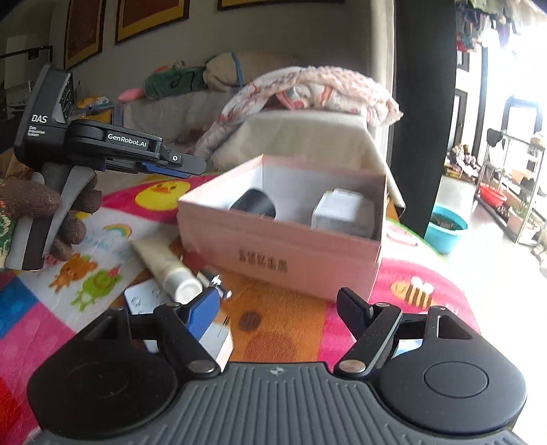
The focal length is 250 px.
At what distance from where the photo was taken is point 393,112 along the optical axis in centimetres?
54.5

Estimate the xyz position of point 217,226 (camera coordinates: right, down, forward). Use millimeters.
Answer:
(-54, -4, 231)

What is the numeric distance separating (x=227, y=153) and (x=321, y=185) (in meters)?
0.231

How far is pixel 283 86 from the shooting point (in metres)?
0.460

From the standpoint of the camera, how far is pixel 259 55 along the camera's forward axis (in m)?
0.973

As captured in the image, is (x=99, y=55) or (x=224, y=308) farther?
(x=99, y=55)

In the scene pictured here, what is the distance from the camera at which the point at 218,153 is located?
1.658 ft

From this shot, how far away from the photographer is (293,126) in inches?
18.20

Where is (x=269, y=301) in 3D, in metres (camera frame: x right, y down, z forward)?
(-0.006, 0.062, 0.220)

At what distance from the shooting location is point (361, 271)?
0.191m

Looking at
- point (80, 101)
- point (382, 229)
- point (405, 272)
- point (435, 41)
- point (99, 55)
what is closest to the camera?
point (382, 229)

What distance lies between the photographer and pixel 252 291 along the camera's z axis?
230mm

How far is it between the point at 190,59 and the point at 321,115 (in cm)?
118.4

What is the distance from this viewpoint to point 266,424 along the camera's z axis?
0.120ft

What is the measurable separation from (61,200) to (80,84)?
232.1 cm

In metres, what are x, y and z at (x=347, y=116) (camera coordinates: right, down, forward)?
(0.144, -0.234, 0.474)

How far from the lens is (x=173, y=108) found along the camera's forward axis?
113.8cm

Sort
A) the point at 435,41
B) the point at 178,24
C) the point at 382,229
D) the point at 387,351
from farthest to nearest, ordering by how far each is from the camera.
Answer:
the point at 178,24, the point at 435,41, the point at 382,229, the point at 387,351

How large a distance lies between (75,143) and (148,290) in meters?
0.145

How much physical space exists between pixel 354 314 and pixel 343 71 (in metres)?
0.523

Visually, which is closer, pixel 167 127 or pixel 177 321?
pixel 177 321

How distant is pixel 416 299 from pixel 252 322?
0.157 m
